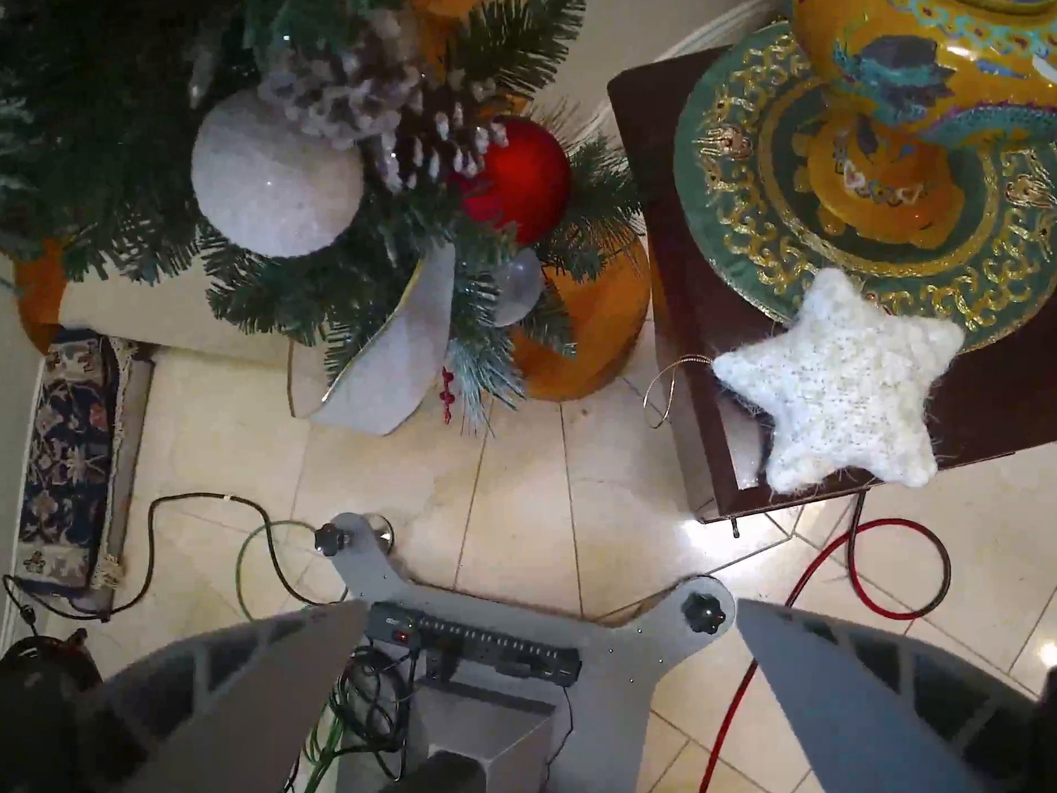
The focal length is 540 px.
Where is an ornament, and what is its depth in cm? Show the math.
Location: (280, 194)
Opposite edges: (195, 141), (348, 224)
Apparent size = √((348 - 195)² + (224 - 141)²) = 174 px
Physical size ≈ 6.5 cm
Depth = focal length · physical size / apparent size = 540 · 6.5 / 174 = 20.2 cm
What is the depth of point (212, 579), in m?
1.19
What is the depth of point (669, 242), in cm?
33.5
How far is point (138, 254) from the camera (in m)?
0.24
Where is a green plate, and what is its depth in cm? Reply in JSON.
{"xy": [753, 113], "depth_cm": 32.8}
